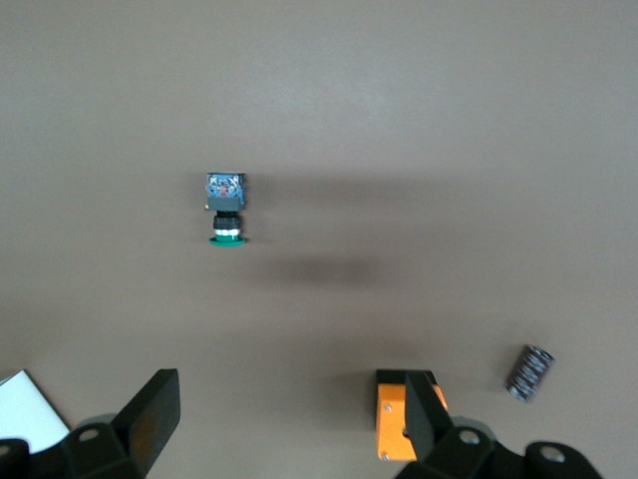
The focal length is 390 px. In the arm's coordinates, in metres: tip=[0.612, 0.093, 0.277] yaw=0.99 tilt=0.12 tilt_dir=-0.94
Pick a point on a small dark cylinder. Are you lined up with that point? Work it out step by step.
Small dark cylinder: at (529, 371)
Going straight down, the gripper lands at: (320, 236)
Gap right in the picture ~ 0.246 m
Gap up in the picture ~ -0.162 m
Picture right, in the arm's axes = (cos(yaw), sin(yaw)) = (cos(0.99), sin(0.99)) = (0.549, 0.836)
Picture up, in the arm's axes = (-sin(yaw), cos(yaw)) = (-0.836, 0.549)
Move = gap right * picture right + gap up * picture up = 0.246 * (0.549, 0.836) + (-0.162) * (-0.836, 0.549) = (0.270, 0.117) m
Goal = tip + move = (0.612, 0.093) + (0.270, 0.117) = (0.882, 0.210) m
Distance to move = sqrt(0.270**2 + 0.117**2) = 0.294 m
Lined up (within 0.02 m)? 0.294 >= 0.02, so no
